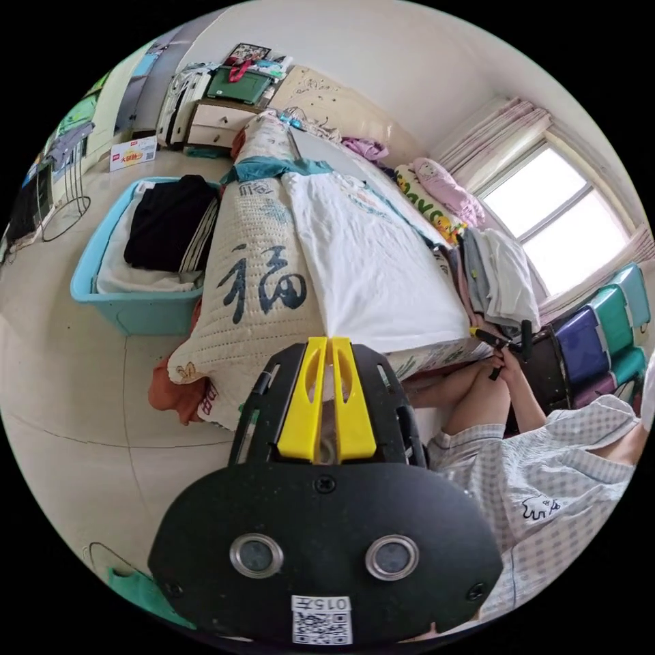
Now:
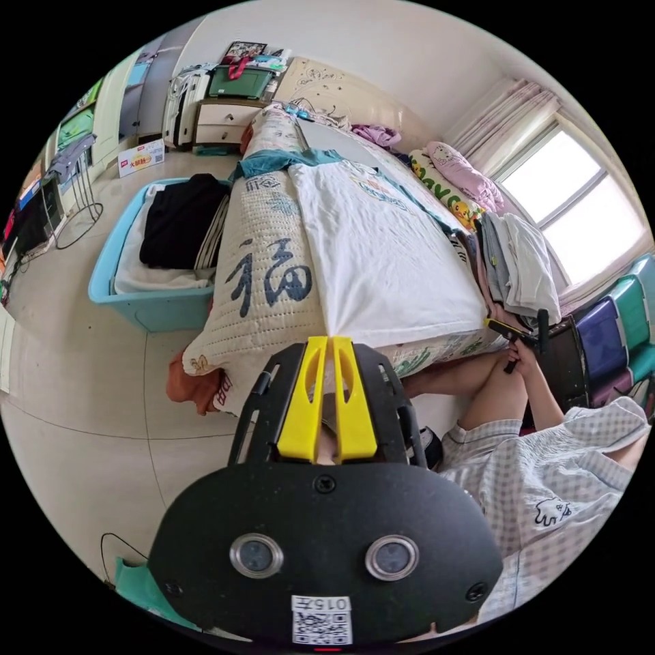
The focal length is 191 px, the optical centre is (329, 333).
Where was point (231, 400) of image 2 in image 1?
[217, 410]
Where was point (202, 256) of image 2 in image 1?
[188, 258]
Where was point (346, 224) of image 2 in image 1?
[339, 234]
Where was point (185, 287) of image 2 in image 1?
[169, 290]
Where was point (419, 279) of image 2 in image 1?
[406, 290]
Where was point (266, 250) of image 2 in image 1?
[260, 256]
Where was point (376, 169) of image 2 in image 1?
[364, 182]
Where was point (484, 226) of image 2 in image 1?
[466, 240]
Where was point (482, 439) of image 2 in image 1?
[467, 442]
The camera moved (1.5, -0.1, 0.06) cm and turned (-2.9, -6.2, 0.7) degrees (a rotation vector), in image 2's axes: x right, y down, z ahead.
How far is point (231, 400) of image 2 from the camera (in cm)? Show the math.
Match in image 1: (217, 410)
Lens distortion: too large to triangulate
Estimated depth ~ 27.5 cm
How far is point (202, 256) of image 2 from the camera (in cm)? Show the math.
Match in image 1: (188, 258)
Lens distortion: too large to triangulate
Estimated depth ~ 40.1 cm
